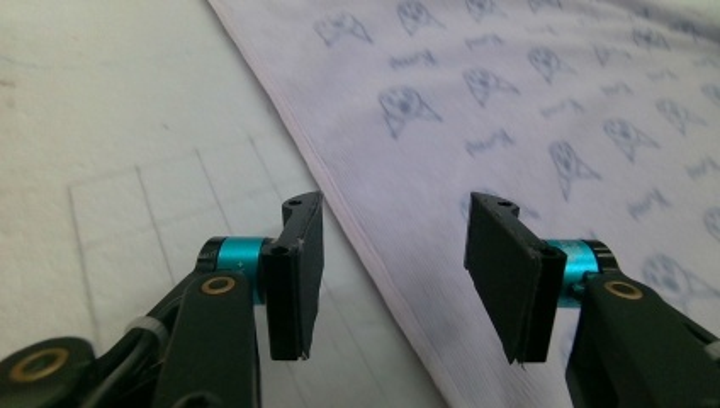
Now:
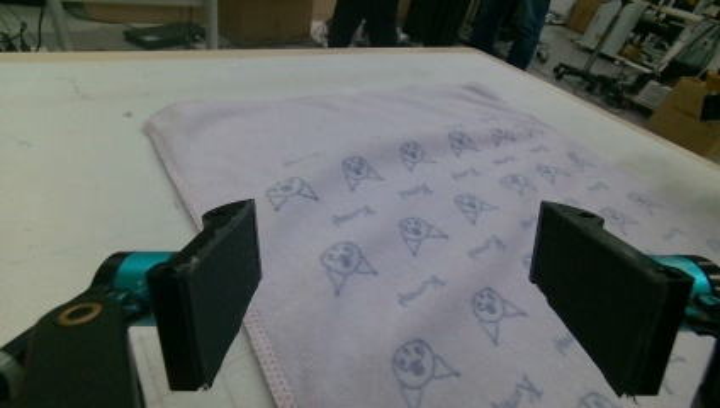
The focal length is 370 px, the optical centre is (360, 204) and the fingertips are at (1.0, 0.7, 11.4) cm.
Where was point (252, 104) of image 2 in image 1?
out of view
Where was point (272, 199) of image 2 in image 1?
[322, 34]
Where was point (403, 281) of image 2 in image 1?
[467, 130]
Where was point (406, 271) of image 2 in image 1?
[473, 120]
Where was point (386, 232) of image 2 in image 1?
[450, 80]
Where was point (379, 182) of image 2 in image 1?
[441, 31]
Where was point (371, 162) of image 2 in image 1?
[431, 9]
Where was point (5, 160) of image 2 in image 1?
out of view
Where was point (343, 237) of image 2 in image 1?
[402, 81]
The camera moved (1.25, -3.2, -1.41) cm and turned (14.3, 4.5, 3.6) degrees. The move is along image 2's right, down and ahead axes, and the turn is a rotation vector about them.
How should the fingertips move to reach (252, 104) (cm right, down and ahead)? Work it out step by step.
In image 1: out of view, so can't triangulate
Depth by eye: about 29.4 cm
Right of the camera = (x - centre x) * depth / focal length = (252 - 360) * 29.4 / 370 = -8.6 cm
Down from the camera = (y - centre y) * depth / focal length = (104 - 204) * 29.4 / 370 = -7.9 cm
Offset = (right, down, depth) - fingertips = (-8.6, -7.9, 29.4) - (1.0, 0.7, 11.4) = (-9.6, -8.6, 18.0) cm
Between the fingers? no
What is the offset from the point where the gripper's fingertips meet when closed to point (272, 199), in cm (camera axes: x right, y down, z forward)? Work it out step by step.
In image 1: (322, 34)
Lens distortion: small
With the camera's turn undone = (322, 34) rotated by (-14.3, -4.5, -3.6) degrees = (289, 138)
Parallax in y = 138 - 199 = -61 px
Pixels from centre = 138 - 204 = -66 px
Depth = (focal length * move down - pixels from centre * move ahead) / parallax = (370 * (-3.2) - (-66) * (-1.41)) / (-61) = (-1184 - 93.06) / (-61) = -1277.06 / (-61) = 20.9 cm
Right of the camera = (x - centre x) * depth / focal length = (272 - 360) * 20.9 / 370 = -5.0 cm
Down from the camera = (y - centre y) * depth / focal length = (199 - 204) * 20.9 / 370 = -0.3 cm
Offset = (right, down, depth) - fingertips = (-5.0, -0.3, 20.9) - (1.0, 0.7, 11.4) = (-6.0, -1.0, 9.5) cm
Between the fingers? no
